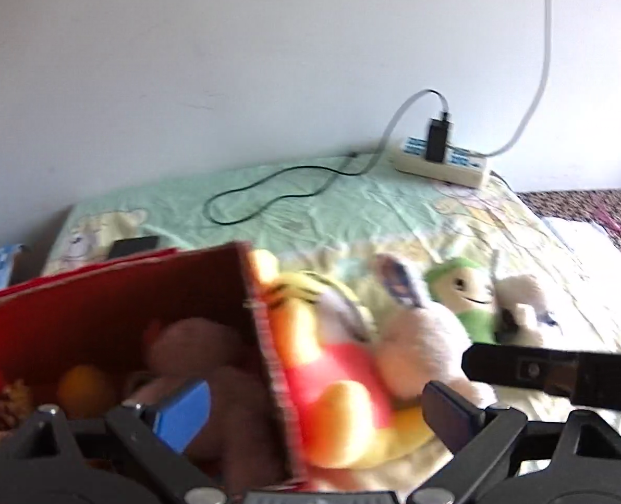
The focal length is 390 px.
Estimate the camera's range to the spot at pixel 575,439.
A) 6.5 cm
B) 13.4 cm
A
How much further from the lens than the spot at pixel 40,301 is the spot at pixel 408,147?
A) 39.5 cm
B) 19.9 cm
A
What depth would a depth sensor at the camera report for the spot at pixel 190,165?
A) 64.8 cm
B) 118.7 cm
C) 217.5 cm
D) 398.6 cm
A
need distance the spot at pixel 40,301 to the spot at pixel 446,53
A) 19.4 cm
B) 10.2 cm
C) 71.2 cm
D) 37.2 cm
C
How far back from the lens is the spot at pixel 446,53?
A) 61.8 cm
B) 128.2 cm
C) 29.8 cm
A
